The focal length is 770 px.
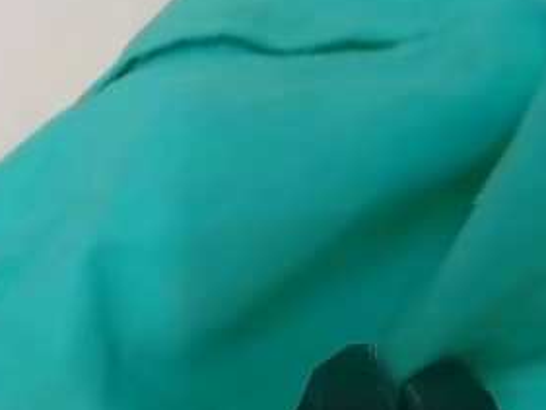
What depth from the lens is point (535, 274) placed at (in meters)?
0.08

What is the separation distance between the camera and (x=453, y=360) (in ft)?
0.26

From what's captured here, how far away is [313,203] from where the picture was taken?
9.6 cm

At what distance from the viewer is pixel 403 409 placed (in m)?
0.08

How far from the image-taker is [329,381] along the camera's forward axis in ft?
0.26

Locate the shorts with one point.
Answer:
(278, 203)

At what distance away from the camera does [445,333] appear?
8.2 centimetres

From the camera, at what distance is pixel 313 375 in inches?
3.12
